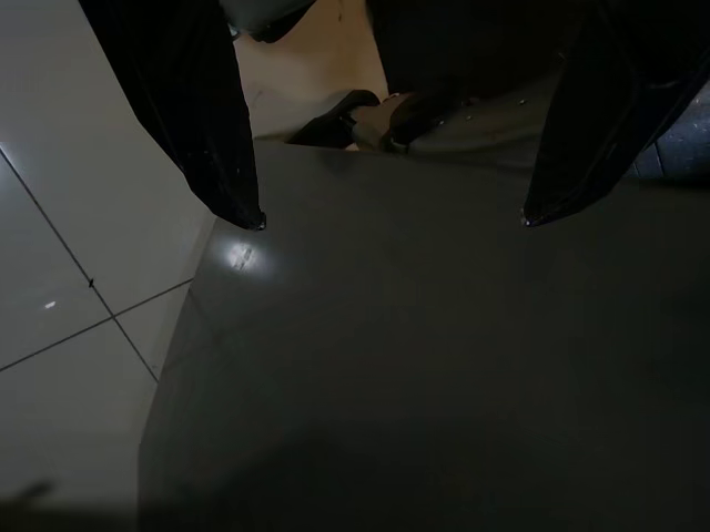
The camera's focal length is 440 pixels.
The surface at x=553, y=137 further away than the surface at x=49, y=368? no
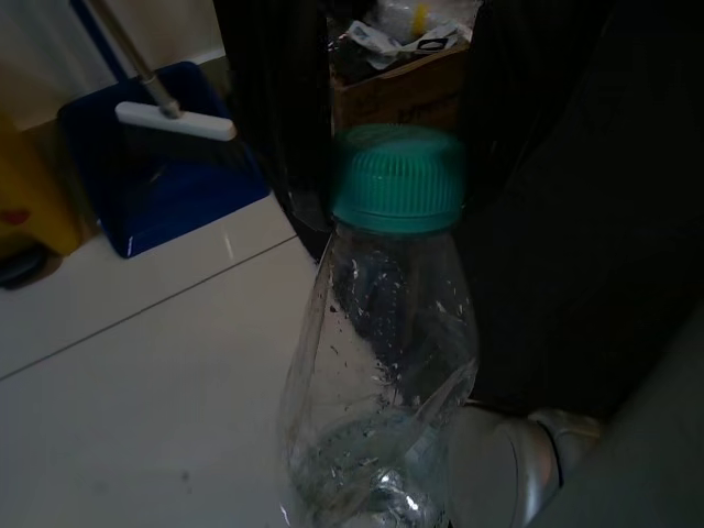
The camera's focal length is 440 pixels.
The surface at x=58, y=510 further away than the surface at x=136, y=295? no
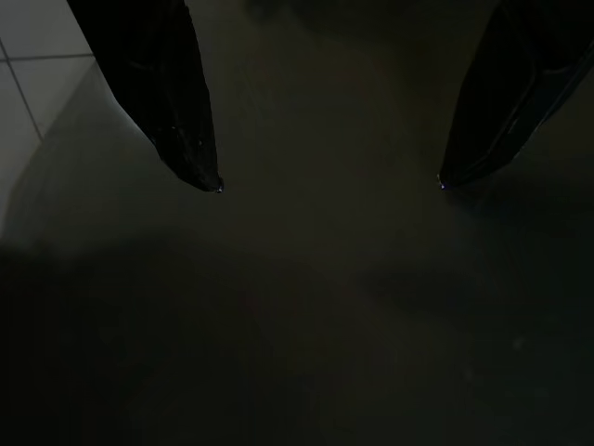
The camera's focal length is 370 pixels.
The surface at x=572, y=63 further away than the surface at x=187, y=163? no
